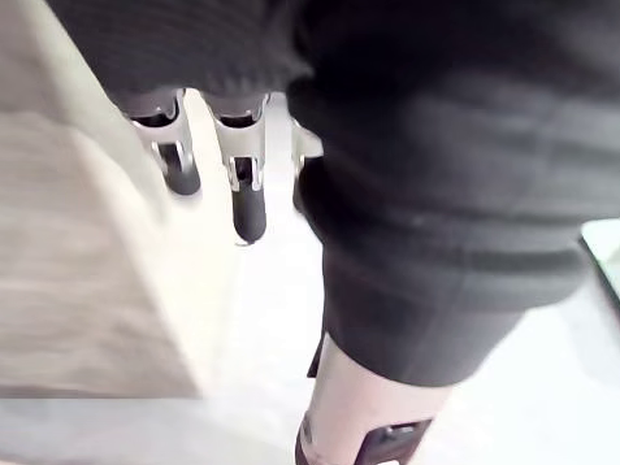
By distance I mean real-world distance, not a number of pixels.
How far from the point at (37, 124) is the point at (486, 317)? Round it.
12 cm

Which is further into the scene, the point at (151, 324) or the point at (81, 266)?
The point at (151, 324)

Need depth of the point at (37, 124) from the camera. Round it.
11 cm

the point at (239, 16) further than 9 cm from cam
No

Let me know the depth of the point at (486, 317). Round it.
6 cm

